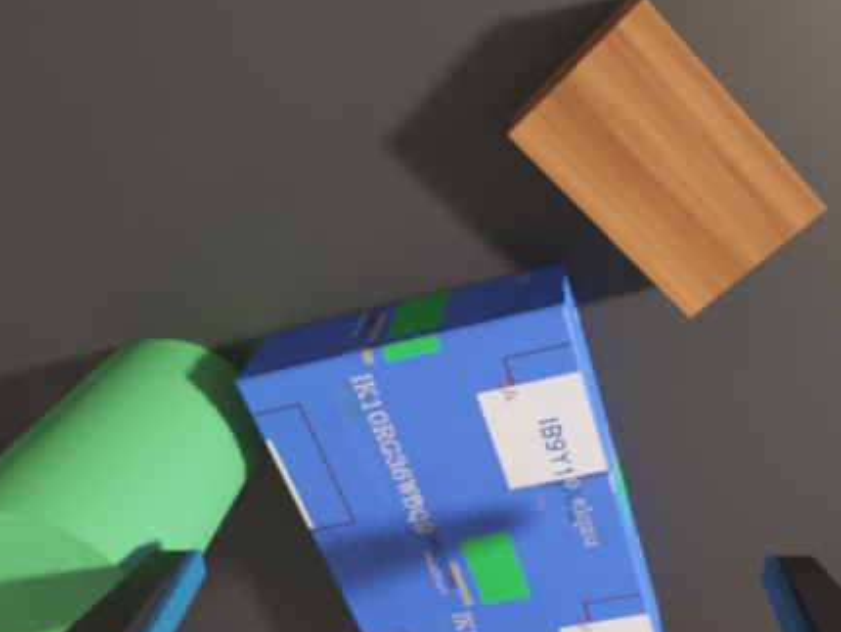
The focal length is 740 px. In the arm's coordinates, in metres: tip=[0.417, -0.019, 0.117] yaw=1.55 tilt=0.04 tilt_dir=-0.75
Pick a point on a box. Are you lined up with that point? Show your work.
Box: at (464, 492)
Spot straight below the gripper: (493, 451)
Error right in the picture ≈ -0.007 m
Error up in the picture ≈ -0.011 m
Picture right, in the arm's axes = (cos(yaw), sin(yaw)) = (cos(1.55), sin(1.55)) = (0.021, 1.000)
Picture up, in the arm's axes = (-sin(yaw), cos(yaw)) = (-1.000, 0.021)
Move = error right × picture right + error up × picture up = -0.007 × (0.021, 1.000) + (-0.011) × (-1.000, 0.021) = (0.011, -0.007) m
Target = tip + move = (0.417, -0.019) + (0.011, -0.007) = (0.428, -0.026) m
Distance to move = √(0.011² + (-0.007)²) = 0.013 m
Lined up (within 0.02 m)? 0.013 < 0.02, so yes
